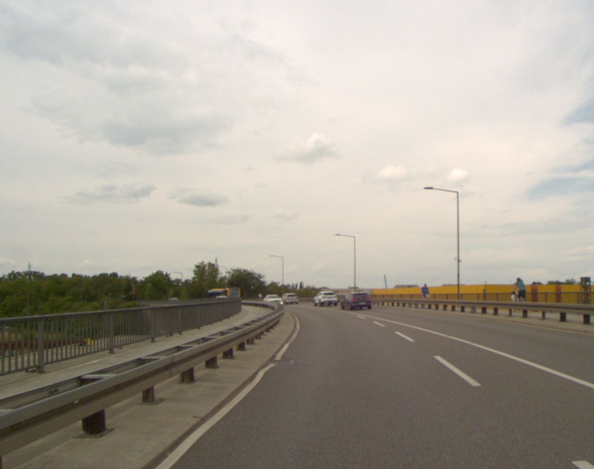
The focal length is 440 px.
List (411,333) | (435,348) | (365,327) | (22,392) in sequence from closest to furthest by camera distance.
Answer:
1. (22,392)
2. (435,348)
3. (411,333)
4. (365,327)

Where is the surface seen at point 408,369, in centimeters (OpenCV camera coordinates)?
(228, 272, 843)

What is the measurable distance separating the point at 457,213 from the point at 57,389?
28.5 metres

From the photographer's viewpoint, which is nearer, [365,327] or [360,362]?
[360,362]

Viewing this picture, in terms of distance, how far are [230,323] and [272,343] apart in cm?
863

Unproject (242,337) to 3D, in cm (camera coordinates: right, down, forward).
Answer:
(-114, 229, 983)

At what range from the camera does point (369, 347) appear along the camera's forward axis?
1198cm

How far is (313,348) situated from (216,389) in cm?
574

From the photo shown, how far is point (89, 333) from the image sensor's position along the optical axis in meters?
9.76

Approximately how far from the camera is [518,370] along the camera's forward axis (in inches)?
293

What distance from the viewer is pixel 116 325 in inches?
429

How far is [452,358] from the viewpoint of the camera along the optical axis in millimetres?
9200

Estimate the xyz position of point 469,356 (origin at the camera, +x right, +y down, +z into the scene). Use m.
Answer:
(3.99, 2.78, 9.38)

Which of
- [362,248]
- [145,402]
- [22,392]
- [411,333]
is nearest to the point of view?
[145,402]

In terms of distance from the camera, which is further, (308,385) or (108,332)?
(108,332)

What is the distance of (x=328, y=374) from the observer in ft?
28.3

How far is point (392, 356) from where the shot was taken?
33.3 ft

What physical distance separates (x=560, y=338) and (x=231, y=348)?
911cm

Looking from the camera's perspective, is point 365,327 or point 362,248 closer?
point 365,327

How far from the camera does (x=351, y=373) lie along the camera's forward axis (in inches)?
332

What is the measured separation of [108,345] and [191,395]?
431cm

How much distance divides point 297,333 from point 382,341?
5.25 m

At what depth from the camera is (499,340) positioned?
11.5 metres
